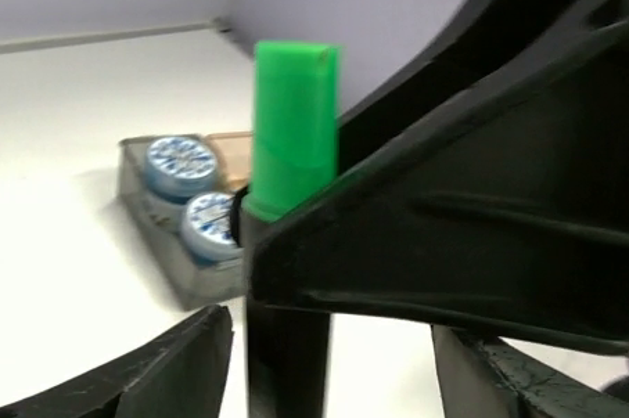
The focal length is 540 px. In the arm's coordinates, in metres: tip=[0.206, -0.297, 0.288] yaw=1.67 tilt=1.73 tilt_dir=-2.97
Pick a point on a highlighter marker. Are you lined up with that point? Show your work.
Highlighter marker: at (297, 74)
Going straight down, the gripper lands at: (330, 314)
Gap right in the image ≈ -0.031 m
Gap up in the image ≈ -0.008 m, ignoring height (the point only appears above the landing spot because of the viewpoint)
Image right, in the arm's axes = (cos(yaw), sin(yaw)) = (cos(1.67), sin(1.67)) = (-0.099, 0.995)
Image up, in the arm's axes = (-sin(yaw), cos(yaw)) = (-0.995, -0.099)
Move = gap right × image right + gap up × image up = -0.031 × (-0.099, 0.995) + (-0.008) × (-0.995, -0.099) = (0.011, -0.030) m
New position = tip + move = (0.206, -0.297) + (0.011, -0.030) = (0.217, -0.327) m
Length of the move = √(0.011² + (-0.030)²) = 0.032 m
Lined up (within 0.02 m)? 0.032 ≥ 0.02, so no
